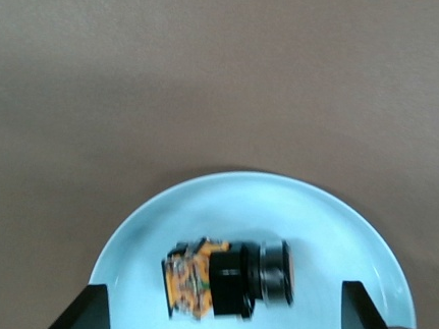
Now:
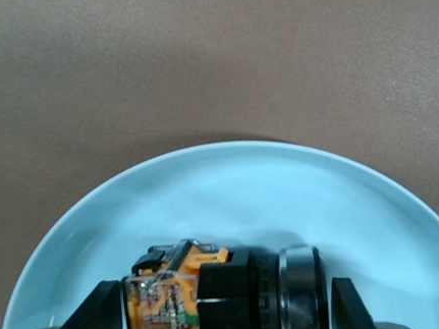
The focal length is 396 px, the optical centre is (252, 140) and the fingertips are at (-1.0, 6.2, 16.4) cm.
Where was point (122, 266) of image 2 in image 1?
[160, 255]
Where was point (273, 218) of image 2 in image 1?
[258, 221]
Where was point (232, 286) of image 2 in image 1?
[231, 266]
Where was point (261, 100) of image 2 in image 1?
[247, 136]
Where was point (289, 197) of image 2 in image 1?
[268, 206]
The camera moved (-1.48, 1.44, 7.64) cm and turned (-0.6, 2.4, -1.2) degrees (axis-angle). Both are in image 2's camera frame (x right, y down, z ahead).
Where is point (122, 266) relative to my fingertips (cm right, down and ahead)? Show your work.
Match in image 1: (160, 255)
Lens distortion: small
Without the rotation = (160, 255) rotated by (0.6, -2.4, 1.2) degrees = (140, 250)
Shift in x = 140 - 122 = 18 px
Pixels from centre = 140 - 252 = -112 px
Depth = (focal length × move right - pixels from centre × move ahead) / shift = (396 × (-1.48) - (-112) × 7.64) / 18 = (-586.08 - (-855.68)) / 18 = 269.6 / 18 = 15.0 cm
Right of the camera = (x - centre x) × depth / focal length = (122 - 252) × 15.0 / 396 = -4.9 cm
Down from the camera = (y - centre y) × depth / focal length = (266 - 140) × 15.0 / 396 = 4.8 cm
Offset = (right, down, depth) - fingertips = (-4.9, 4.8, 15.0) - (-1.0, 6.2, 16.4) = (-3.9, -1.4, -1.4) cm
If I closed now, would that point be between the fingertips? maybe
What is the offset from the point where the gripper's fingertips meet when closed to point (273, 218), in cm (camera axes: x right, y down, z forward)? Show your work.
Match in image 1: (258, 221)
Lens distortion: small
Without the rotation = (258, 221) rotated by (0.6, -2.4, 1.2) degrees = (240, 217)
Shift in x = 240 - 273 = -33 px
Pixels from centre = 240 - 252 = -12 px
Depth = (focal length × move right - pixels from centre × move ahead) / shift = (396 × (-1.48) - (-12) × 7.64) / (-33) = (-586.08 - (-91.68)) / (-33) = -494.4 / (-33) = 15.0 cm
Right of the camera = (x - centre x) × depth / focal length = (273 - 252) × 15.0 / 396 = 0.8 cm
Down from the camera = (y - centre y) × depth / focal length = (218 - 140) × 15.0 / 396 = 3.0 cm
Offset = (right, down, depth) - fingertips = (0.8, 3.0, 15.0) - (-1.0, 6.2, 16.4) = (1.8, -3.2, -1.4) cm
If I closed now, would that point be between the fingertips? no
